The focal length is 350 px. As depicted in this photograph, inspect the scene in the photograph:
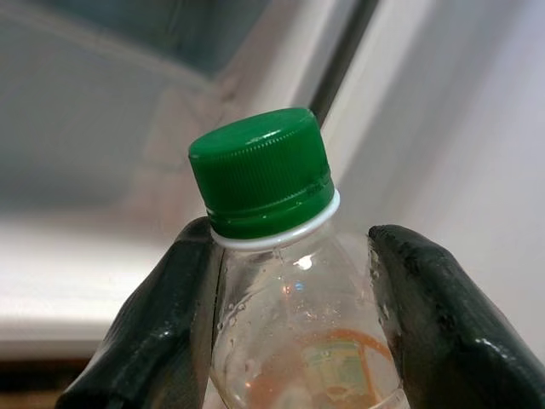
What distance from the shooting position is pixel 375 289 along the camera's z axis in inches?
3.44

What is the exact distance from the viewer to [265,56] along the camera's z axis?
1.002 feet

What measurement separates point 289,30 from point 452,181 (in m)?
0.182

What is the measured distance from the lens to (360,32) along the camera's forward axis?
210mm

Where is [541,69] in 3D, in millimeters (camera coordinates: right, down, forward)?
(114, -56, 146)

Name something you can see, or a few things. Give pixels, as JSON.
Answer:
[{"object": "bottle", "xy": [282, 282]}]

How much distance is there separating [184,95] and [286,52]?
0.163m

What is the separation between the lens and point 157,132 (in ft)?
1.323

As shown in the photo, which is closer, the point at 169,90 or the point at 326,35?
the point at 326,35

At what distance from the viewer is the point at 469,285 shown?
64 mm

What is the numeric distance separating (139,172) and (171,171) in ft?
0.126

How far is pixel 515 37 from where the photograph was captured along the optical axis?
0.488 feet

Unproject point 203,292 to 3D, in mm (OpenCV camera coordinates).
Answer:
(-14, 18, 66)

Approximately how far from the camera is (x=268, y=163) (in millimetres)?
65

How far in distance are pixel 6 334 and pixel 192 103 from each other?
0.900ft

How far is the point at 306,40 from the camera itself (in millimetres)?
248

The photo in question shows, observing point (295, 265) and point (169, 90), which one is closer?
point (295, 265)

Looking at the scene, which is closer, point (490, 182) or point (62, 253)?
point (490, 182)
